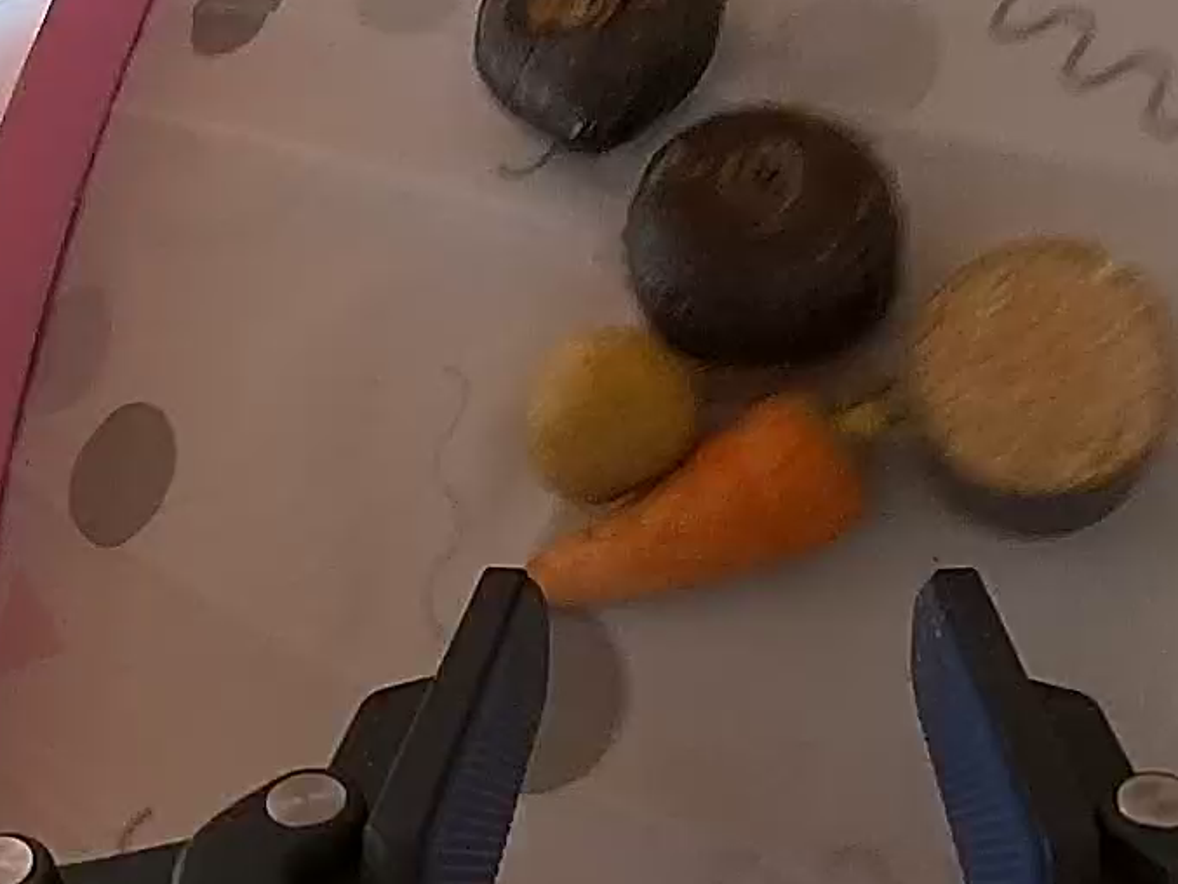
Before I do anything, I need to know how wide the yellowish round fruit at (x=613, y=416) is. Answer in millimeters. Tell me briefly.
It measures about 28 millimetres.
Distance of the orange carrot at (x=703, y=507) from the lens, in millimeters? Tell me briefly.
Its depth is about 145 millimetres.
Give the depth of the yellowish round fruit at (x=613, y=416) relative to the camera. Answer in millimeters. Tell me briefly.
That's 150 millimetres.
